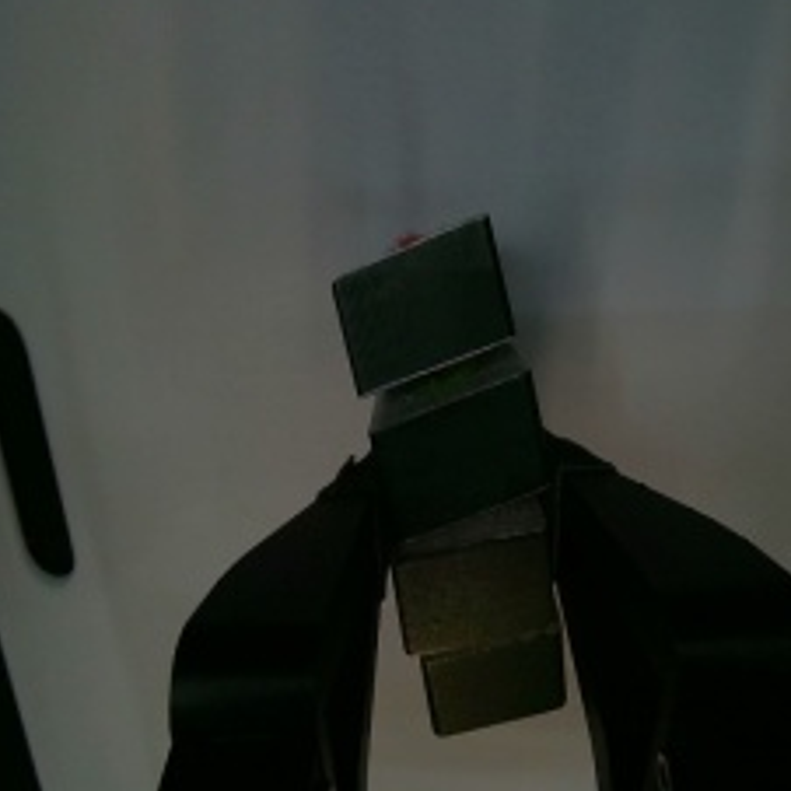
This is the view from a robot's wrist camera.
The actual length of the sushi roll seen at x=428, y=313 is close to 1.4 in.
